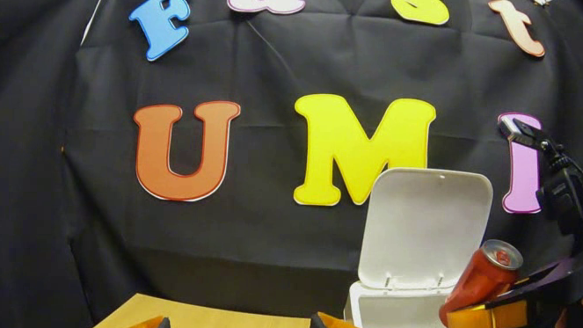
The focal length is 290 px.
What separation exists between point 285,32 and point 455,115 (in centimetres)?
47.4

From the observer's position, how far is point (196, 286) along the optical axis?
60.5cm

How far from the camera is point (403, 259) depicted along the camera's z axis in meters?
0.324

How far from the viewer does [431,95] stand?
2.001 ft

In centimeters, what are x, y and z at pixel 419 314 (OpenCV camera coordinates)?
(19.5, 23.0, 31.9)

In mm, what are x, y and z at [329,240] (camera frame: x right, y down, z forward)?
(85, 183, 582)

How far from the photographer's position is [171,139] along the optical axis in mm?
631

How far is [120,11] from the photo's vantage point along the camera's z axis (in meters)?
0.679

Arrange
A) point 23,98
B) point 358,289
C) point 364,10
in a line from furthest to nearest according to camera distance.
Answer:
point 364,10, point 23,98, point 358,289

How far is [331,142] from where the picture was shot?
609mm

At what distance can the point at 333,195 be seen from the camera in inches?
23.37

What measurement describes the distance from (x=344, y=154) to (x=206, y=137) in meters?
0.313

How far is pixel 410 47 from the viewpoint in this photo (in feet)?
2.083

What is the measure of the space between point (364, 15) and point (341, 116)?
0.364 metres

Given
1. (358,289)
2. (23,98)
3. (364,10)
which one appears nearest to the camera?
(358,289)

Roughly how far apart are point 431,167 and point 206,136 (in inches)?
20.46

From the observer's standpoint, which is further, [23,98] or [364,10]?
[364,10]

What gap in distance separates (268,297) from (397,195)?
18.21 inches

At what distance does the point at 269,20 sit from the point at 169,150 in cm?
46.9

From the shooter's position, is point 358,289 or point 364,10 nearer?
point 358,289

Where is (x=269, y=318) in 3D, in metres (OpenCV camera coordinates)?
(-0.039, 0.397, 0.550)

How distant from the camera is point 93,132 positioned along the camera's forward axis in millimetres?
597

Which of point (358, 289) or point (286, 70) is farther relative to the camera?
point (286, 70)
